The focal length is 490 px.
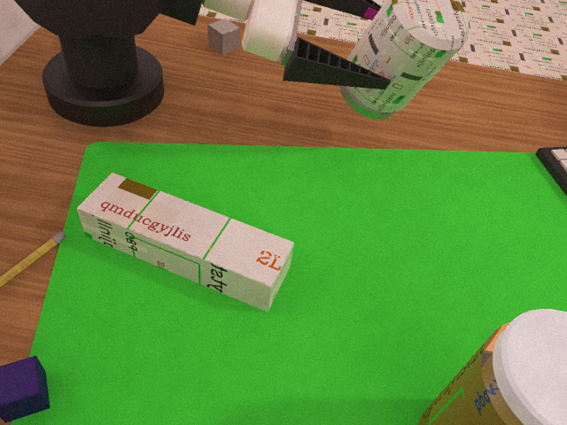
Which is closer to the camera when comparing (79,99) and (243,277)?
(243,277)

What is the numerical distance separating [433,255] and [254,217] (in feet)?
0.594

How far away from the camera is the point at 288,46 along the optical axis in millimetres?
430

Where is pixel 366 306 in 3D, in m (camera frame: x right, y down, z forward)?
(0.074, 0.084, 0.438)

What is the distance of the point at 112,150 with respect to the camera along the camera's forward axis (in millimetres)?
536

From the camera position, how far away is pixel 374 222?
50.6cm

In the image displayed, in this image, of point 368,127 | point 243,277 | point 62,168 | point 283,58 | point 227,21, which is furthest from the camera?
point 227,21

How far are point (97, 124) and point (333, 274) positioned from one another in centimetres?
31.5

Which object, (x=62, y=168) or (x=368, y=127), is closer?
(x=62, y=168)

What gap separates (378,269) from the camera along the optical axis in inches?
18.37

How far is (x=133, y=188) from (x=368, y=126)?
308 mm

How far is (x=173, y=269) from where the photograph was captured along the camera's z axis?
0.435 metres

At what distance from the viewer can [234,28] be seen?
2.223 ft

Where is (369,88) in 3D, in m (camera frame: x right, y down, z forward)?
(0.085, -0.122, 0.486)

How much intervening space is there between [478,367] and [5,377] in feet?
1.002

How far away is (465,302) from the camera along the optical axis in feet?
1.484

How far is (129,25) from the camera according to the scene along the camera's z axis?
412 mm
